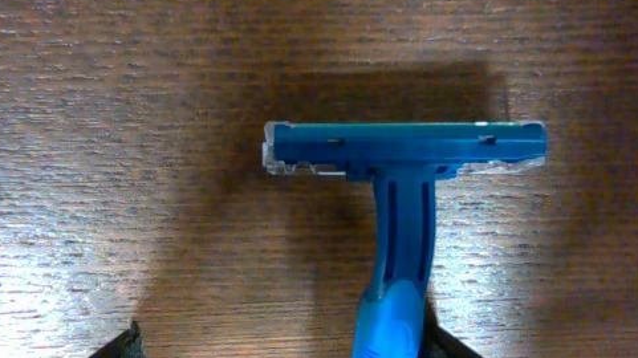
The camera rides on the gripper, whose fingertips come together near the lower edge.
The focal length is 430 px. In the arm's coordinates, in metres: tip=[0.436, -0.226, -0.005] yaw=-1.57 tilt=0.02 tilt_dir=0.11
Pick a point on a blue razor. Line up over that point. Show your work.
Blue razor: at (393, 264)
Where the gripper would land: (281, 343)
Offset right in the image ≈ 0.018 m
Offset up in the image ≈ 0.033 m
Image right, in the arm's axes = (cos(yaw), sin(yaw)) = (cos(-1.57), sin(-1.57)) = (0.001, -1.000)
Image up, in the arm's axes = (-sin(yaw), cos(yaw)) = (1.000, 0.001)
Move = offset right × image right + offset up × image up = 0.018 × (0.001, -1.000) + 0.033 × (1.000, 0.001) = (0.033, -0.018) m
Target = tip + move = (0.436, -0.226) + (0.033, -0.018) = (0.469, -0.244) m
Distance to move = √(0.033² + (-0.018)²) = 0.038 m
Already lined up (within 0.02 m)? 0.038 ≥ 0.02, so no
